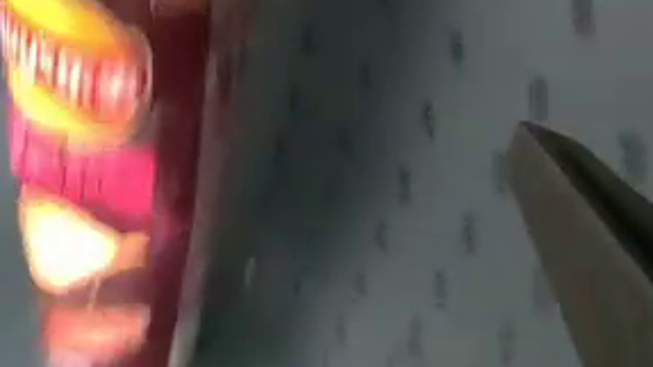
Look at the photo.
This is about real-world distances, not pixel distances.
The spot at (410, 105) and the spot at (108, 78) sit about 4.6 inches from each other.
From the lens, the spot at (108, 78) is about 7.1 inches away.
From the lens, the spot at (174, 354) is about 11.2 inches away.
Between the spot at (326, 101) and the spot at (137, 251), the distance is 3.8 inches.
